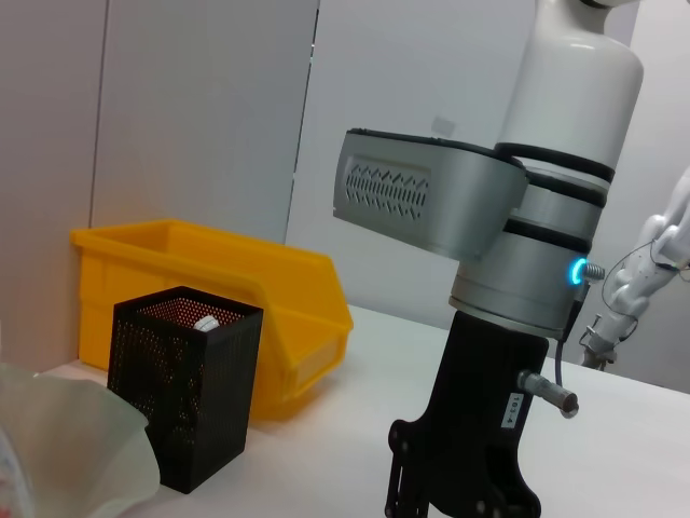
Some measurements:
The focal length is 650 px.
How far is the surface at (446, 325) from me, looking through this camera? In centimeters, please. 91.6 cm
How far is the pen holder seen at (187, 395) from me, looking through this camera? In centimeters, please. 40.9 cm
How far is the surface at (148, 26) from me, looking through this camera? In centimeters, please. 58.7 cm
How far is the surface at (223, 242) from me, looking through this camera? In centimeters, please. 64.9 cm
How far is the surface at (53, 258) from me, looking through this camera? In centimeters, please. 54.2 cm
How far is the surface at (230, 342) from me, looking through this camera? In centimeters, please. 42.4 cm
